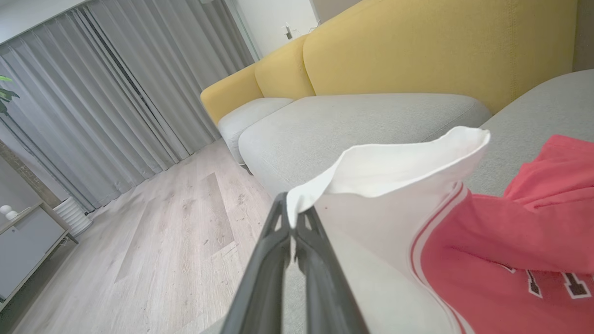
### Identify the one closer to the camera: the spot at (x=223, y=243) or the spot at (x=102, y=189).
the spot at (x=223, y=243)

### What's the depth of the wooden floor located at (x=165, y=238) in this frame (cm)?
146 centimeters

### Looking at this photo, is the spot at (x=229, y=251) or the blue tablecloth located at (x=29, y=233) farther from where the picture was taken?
This photo doesn't show any blue tablecloth.

### Please determine how far apart the spot at (x=484, y=300) and the spot at (x=47, y=244) are. Measure in cm.
281 centimeters

